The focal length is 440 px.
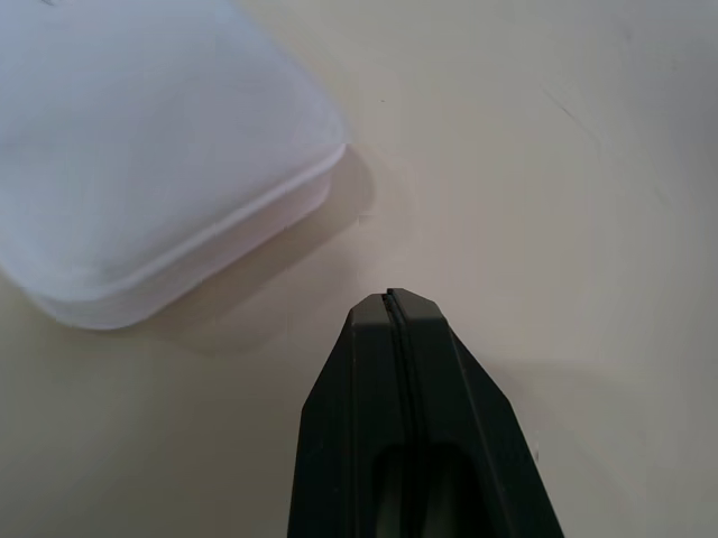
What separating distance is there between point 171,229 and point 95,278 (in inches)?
0.63

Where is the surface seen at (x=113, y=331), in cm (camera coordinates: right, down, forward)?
(-5.2, 1.4, 9.6)

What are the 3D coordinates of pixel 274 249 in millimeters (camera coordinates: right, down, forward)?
(-20, -5, 114)

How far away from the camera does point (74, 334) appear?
0.093 m

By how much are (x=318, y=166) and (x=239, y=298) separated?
37 millimetres

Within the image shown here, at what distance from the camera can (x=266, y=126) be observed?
10.3 centimetres

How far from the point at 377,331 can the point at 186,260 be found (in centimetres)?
4.5

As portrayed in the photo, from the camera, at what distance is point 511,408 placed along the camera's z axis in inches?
2.49

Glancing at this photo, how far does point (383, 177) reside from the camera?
0.130 metres

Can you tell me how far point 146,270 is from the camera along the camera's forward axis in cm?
8.4

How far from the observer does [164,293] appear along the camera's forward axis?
9.5 centimetres

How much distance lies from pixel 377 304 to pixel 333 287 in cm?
3.0

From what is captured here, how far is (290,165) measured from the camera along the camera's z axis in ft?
0.331

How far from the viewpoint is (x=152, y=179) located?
89mm

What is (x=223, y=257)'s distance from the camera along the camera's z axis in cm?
10.5

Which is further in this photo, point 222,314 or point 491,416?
point 222,314

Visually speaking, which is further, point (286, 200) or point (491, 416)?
point (286, 200)

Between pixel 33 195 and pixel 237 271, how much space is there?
0.044m

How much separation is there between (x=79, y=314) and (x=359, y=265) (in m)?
0.065

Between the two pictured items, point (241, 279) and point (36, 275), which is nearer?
point (36, 275)

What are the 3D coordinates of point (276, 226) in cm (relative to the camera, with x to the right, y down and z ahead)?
(-1.9, -1.1, 11.3)
